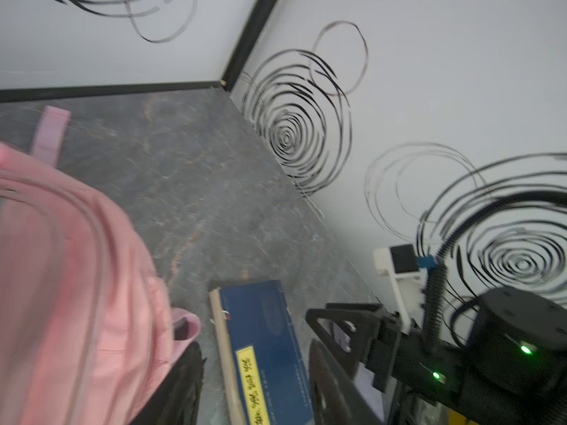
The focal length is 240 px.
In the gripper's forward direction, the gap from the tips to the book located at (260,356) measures 15 cm.
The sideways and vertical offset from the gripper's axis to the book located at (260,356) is 1 cm to the right and 22 cm down.
